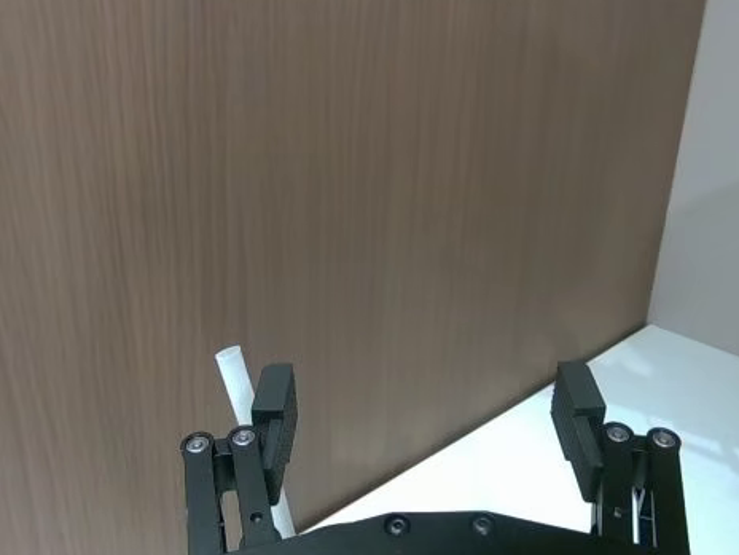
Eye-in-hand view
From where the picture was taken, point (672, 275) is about 744 millimeters away.
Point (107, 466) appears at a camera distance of 332 millimeters.
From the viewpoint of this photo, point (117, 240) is 298 millimeters away.
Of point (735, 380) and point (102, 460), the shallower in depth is point (102, 460).
